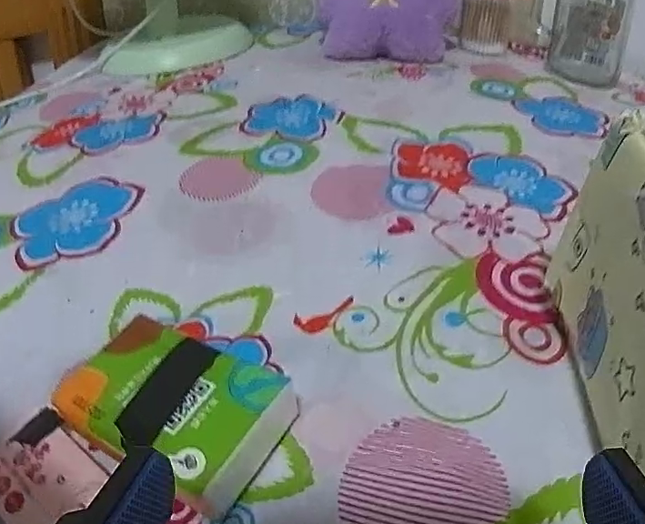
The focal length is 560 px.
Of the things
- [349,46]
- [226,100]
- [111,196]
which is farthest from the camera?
[349,46]

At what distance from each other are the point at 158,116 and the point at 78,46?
34.5 centimetres

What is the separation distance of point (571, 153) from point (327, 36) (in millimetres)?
278

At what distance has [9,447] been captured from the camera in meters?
0.185

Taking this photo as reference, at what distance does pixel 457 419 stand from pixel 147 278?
16.2 cm

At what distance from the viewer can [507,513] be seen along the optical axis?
0.541 feet

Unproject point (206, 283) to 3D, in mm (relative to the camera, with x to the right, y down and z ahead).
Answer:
(-56, 10, 265)

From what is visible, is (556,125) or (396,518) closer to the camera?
(396,518)

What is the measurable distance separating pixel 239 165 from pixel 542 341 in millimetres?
220

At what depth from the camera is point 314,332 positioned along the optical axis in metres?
0.236

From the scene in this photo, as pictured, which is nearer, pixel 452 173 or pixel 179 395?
pixel 179 395

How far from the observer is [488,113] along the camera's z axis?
0.424m

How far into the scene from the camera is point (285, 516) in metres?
0.170

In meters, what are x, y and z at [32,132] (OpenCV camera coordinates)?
(-0.251, -0.114, 0.429)

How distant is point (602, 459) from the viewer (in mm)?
98

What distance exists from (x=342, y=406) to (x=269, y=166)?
19.1 cm

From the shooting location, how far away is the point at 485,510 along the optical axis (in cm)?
16.6

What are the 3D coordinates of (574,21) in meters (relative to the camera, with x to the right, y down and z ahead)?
(0.237, -0.238, 0.468)

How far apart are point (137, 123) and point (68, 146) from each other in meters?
0.059

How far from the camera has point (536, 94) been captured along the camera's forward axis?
1.530 ft

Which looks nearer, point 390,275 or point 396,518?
point 396,518

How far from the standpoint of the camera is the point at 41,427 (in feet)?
0.624

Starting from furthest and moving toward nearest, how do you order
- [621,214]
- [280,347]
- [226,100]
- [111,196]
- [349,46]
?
[349,46], [226,100], [111,196], [280,347], [621,214]
